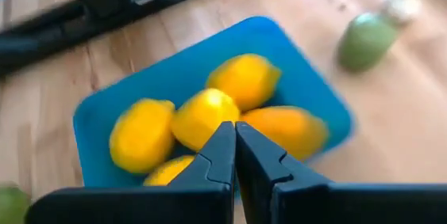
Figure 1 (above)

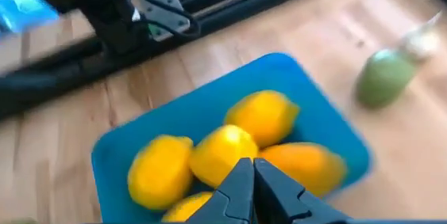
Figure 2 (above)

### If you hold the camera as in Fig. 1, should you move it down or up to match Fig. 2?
up

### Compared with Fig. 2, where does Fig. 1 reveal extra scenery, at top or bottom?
bottom

